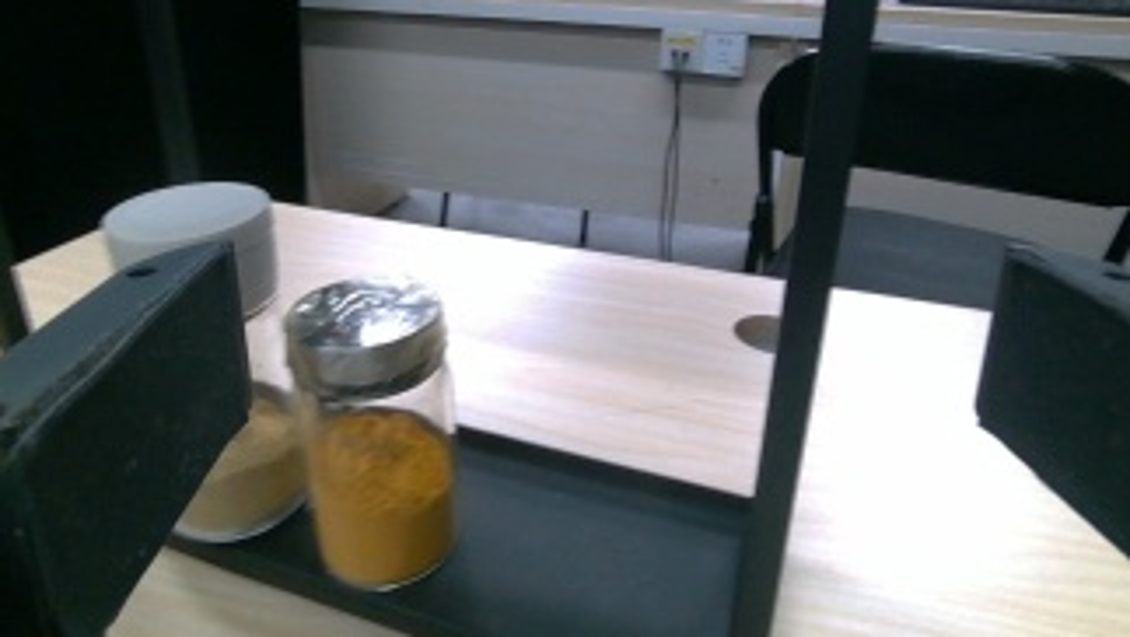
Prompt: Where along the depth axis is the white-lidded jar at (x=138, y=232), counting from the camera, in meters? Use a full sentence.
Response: From where the picture was taken, the white-lidded jar at (x=138, y=232) is about 0.270 m away.

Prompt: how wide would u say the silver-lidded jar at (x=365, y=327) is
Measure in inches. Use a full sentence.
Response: The breadth of the silver-lidded jar at (x=365, y=327) is about 2.2 in.

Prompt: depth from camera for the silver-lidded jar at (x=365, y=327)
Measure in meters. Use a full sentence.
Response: Looking through the camera, the silver-lidded jar at (x=365, y=327) is about 0.289 m away.

